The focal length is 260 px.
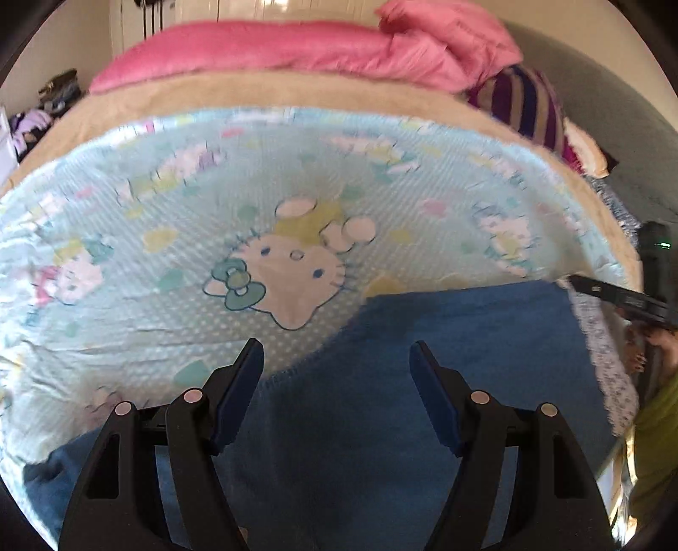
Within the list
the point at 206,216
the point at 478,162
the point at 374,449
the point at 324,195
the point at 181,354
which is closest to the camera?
the point at 374,449

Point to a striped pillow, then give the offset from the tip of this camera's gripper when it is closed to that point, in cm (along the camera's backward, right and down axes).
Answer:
(526, 102), offset (-38.8, 61.0, -60.4)

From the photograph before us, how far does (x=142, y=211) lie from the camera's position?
0.191 m

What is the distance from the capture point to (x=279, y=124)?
29.8cm

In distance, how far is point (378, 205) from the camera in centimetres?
22.8

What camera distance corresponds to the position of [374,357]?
0.473 feet

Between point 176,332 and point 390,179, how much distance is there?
240mm

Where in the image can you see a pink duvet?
(297,47)

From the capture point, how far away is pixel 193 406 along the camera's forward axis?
0.064 meters

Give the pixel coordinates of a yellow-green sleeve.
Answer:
[653, 445]

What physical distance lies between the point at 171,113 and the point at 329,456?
52.0 cm

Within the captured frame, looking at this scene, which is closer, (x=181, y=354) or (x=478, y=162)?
(x=181, y=354)

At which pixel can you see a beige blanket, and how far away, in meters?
[254, 93], 0.376 meters

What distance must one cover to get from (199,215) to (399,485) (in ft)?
0.791

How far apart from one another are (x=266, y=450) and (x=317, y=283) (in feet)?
0.363

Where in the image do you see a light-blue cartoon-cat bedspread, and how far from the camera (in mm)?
[297, 178], 235 mm

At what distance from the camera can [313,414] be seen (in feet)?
0.401

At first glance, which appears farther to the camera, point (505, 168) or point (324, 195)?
point (505, 168)

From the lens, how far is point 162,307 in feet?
0.488

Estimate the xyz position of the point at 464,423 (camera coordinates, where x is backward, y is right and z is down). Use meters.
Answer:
(-0.062, 0.038, 0.043)

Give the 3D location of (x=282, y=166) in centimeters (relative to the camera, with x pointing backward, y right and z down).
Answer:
(-24.4, -5.6, -11.4)

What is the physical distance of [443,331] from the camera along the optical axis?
0.158 metres
